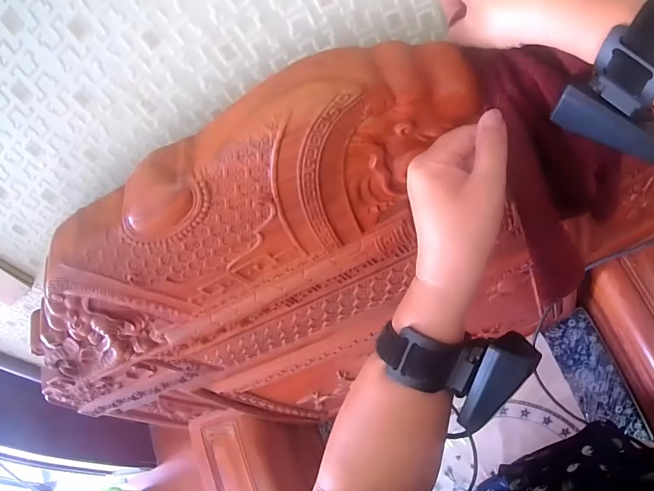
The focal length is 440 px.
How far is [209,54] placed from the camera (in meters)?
0.28

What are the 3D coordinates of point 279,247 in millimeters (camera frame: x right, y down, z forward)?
(-37, 2, 331)

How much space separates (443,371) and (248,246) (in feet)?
0.53

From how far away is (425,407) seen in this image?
0.860ft

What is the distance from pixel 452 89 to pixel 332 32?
10.3 cm

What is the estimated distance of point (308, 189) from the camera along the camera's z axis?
0.28 m

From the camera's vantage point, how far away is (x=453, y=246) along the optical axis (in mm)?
246

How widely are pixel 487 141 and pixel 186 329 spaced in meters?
0.33

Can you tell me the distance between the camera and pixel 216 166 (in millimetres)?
267

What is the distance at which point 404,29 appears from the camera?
0.29 m

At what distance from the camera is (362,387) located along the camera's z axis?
27.6cm

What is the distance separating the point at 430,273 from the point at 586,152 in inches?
5.22

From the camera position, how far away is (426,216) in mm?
255

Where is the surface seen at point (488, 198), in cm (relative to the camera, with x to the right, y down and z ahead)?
(9.4, -2.7, 24.0)

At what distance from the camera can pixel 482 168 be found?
242 mm

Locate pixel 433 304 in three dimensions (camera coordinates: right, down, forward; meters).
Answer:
(0.063, 0.036, 0.253)
